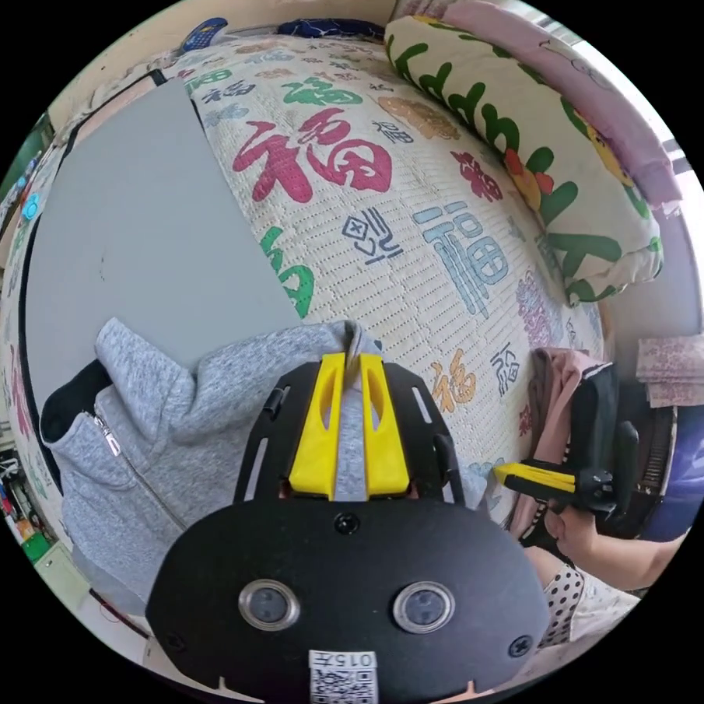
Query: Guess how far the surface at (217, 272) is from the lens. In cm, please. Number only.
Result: 24.3
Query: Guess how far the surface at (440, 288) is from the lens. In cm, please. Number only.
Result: 33.2
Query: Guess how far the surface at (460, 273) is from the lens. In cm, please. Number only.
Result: 34.7
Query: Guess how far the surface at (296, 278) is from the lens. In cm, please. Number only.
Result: 27.1
